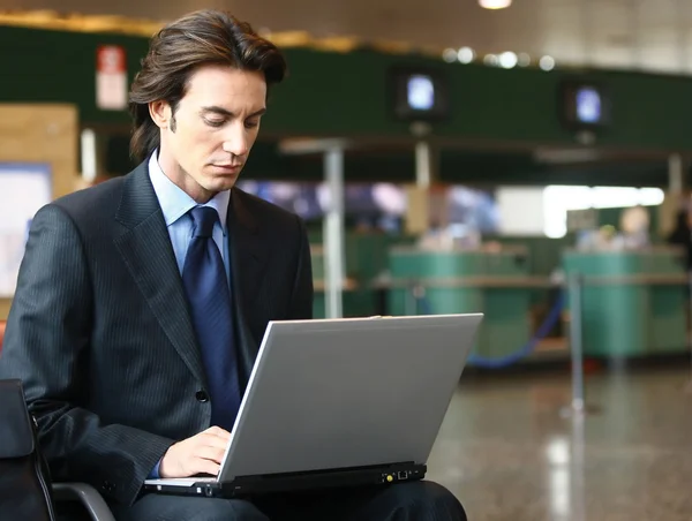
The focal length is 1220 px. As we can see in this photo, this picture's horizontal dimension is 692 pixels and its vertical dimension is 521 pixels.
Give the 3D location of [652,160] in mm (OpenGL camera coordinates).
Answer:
(4108, 1338, -16344)

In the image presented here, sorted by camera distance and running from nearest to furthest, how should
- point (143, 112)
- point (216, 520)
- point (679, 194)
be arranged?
1. point (216, 520)
2. point (143, 112)
3. point (679, 194)

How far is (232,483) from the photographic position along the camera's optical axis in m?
1.85

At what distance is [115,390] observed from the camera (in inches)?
81.4

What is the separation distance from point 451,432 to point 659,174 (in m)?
10.6

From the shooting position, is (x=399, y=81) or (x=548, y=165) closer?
(x=399, y=81)

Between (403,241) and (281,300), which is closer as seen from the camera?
(281,300)

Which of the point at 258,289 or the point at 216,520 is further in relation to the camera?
the point at 258,289

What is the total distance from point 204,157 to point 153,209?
0.15 m

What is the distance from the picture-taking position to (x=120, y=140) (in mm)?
13336

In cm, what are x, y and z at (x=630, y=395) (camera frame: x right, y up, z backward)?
(208, -99, -891)

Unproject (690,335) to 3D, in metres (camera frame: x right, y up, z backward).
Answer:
(3.65, -0.80, -12.93)

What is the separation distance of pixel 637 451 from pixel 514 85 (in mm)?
6680

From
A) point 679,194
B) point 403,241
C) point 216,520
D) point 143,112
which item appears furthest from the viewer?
point 679,194

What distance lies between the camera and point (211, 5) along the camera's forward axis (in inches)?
367

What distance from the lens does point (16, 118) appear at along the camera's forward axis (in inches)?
190

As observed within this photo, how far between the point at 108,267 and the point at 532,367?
9795 millimetres

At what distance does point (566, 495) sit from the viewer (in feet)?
16.3

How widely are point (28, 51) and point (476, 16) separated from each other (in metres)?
3.60

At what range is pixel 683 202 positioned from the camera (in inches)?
519

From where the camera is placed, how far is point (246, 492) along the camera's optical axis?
1860 mm

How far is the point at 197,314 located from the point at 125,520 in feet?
1.23

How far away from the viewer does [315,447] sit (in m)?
1.90
